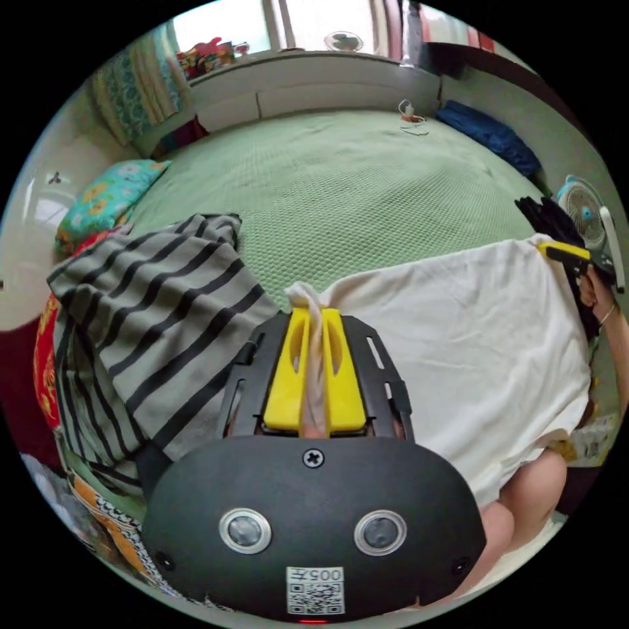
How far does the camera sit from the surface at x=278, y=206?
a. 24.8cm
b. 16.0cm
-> a. 24.8cm
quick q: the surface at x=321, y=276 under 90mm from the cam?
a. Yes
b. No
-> b. No
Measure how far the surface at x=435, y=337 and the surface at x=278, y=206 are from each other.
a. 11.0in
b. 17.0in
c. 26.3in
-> a. 11.0in
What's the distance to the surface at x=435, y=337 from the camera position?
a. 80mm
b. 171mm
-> b. 171mm
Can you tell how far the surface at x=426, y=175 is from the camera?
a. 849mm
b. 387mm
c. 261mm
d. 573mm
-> c. 261mm
